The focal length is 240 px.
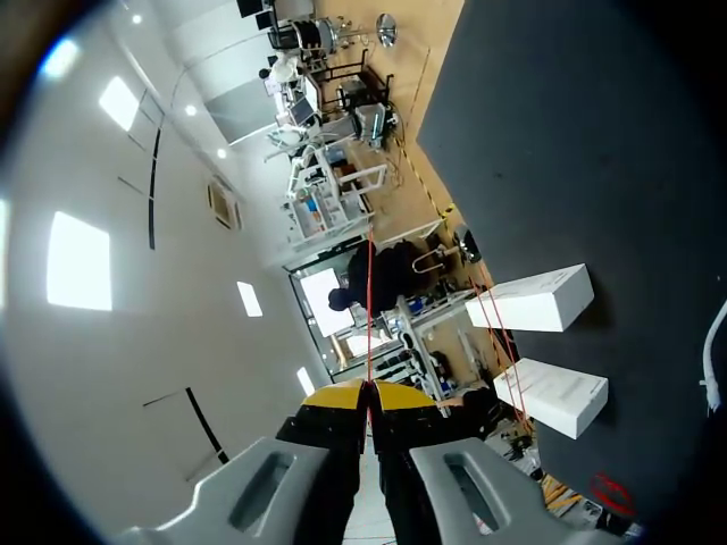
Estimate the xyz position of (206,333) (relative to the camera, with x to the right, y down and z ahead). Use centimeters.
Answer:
(-173.3, 58.7, 206.4)

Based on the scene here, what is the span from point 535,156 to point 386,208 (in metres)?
3.537

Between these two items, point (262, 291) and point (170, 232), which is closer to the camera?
point (170, 232)

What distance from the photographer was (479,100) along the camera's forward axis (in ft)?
1.063

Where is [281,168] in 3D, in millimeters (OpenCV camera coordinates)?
(-2023, -2499, 4812)

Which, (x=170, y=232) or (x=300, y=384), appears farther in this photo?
(x=300, y=384)

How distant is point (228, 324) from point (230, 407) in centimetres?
112.4

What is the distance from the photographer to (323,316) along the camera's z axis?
2288 mm

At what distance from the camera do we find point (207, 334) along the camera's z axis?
6.814 ft

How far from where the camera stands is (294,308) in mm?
6083

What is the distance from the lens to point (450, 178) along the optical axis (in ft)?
1.824

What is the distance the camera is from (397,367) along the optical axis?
4.802 metres

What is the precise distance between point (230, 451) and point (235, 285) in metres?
2.431

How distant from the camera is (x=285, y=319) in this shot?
5089 mm

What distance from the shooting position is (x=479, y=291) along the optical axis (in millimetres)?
2046

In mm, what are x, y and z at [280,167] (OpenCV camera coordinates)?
(-2056, -2533, 4811)

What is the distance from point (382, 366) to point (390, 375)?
110.4 cm

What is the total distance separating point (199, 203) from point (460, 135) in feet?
11.676

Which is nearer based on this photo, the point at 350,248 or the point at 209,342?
the point at 209,342

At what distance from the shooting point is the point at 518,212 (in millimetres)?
385

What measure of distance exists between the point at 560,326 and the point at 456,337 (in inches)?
119.59

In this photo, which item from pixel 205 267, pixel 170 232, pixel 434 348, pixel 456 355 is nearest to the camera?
pixel 170 232

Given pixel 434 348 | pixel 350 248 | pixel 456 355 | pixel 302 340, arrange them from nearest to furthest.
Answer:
pixel 456 355 < pixel 434 348 < pixel 302 340 < pixel 350 248
